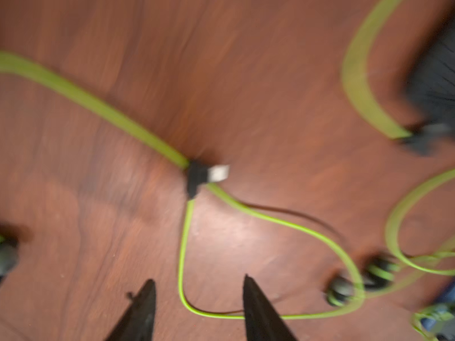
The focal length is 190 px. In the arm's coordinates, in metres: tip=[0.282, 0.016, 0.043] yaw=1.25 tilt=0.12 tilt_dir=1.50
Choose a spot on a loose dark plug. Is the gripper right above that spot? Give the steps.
Loose dark plug: pixel (199, 176)
Where the gripper would land: (196, 238)
Offset right in the image ~ 0.001 m
Offset up in the image ~ 0.045 m
Image right, in the arm's axes = (cos(yaw), sin(yaw)) = (cos(1.25), sin(1.25)) = (0.315, 0.949)
Image up, in the arm's axes = (-sin(yaw), cos(yaw)) = (-0.949, 0.315)
Move = offset right * image right + offset up * image up = 0.001 * (0.315, 0.949) + 0.045 * (-0.949, 0.315) = (-0.042, 0.015) m
New position = tip + move = (0.282, 0.016) + (-0.042, 0.015) = (0.240, 0.031) m
Length of the move = sqrt((-0.042)**2 + 0.015**2) = 0.045 m
Lined up (within 0.02 m)? 0.045 >= 0.02, so no
